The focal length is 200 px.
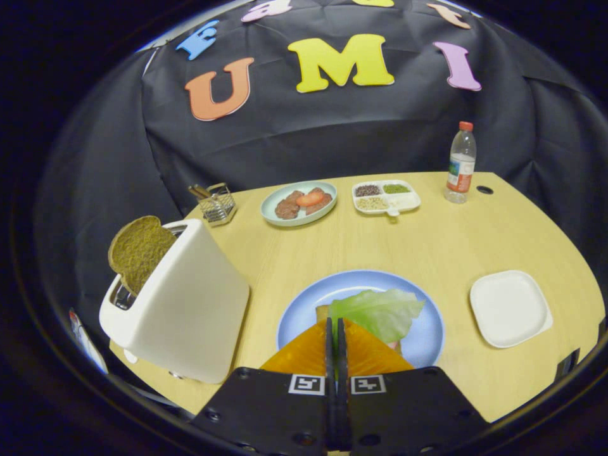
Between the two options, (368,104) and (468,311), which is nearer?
(468,311)

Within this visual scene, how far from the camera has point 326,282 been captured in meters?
0.294

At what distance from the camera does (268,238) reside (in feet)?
1.537

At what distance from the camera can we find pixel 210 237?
25.4 cm

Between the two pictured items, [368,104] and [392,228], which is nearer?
[392,228]

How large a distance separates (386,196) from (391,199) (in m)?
0.021

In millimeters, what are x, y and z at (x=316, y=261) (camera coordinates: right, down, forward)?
(22, 70, 372)

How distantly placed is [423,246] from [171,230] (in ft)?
1.404

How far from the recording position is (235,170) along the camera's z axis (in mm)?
810

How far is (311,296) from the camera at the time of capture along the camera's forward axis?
28.8 cm

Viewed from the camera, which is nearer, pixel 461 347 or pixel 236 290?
pixel 461 347

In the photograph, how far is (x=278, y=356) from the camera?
0.087 m

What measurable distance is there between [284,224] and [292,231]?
0.090ft

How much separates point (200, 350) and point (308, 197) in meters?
0.456

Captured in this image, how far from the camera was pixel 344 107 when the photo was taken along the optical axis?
2.003 ft

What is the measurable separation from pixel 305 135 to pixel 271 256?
1.794 feet

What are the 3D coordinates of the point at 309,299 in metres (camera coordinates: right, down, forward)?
(0.005, 0.121, 0.285)

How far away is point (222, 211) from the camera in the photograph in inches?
21.58

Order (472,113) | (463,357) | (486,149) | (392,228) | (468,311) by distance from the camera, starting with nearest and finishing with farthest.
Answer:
(463,357) < (468,311) < (392,228) < (472,113) < (486,149)

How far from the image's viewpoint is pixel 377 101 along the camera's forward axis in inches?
22.34

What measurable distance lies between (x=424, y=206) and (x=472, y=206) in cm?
14.4

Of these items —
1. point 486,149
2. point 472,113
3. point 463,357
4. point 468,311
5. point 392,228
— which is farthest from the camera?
point 486,149

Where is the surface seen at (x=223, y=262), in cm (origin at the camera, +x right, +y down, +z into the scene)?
(-11.7, 5.4, 27.3)
